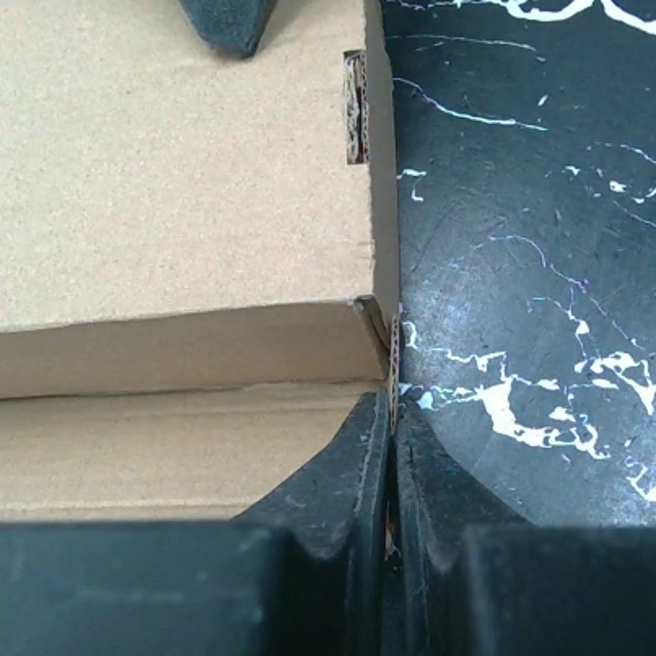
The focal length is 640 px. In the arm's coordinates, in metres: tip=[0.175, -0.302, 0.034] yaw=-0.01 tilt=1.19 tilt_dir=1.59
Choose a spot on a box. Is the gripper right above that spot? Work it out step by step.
Box: at (145, 222)
Spot straight below the gripper: (400, 433)
Error right in the picture ≈ -0.049 m
Error up in the picture ≈ 0.037 m
Picture right, in the arm's axes = (cos(yaw), sin(yaw)) = (cos(-0.01), sin(-0.01)) = (1.000, -0.010)
Picture up, in the arm's axes = (-sin(yaw), cos(yaw)) = (0.010, 1.000)
Move = error right * picture right + error up * picture up = -0.049 * (1.000, -0.010) + 0.037 * (0.010, 1.000) = (-0.049, 0.037) m
Goal = tip + move = (0.175, -0.302) + (-0.049, 0.037) = (0.126, -0.265) m
Length of the move = sqrt((-0.049)^2 + 0.037^2) = 0.061 m
Lined up (within 0.02 m)? 0.061 >= 0.02, so no
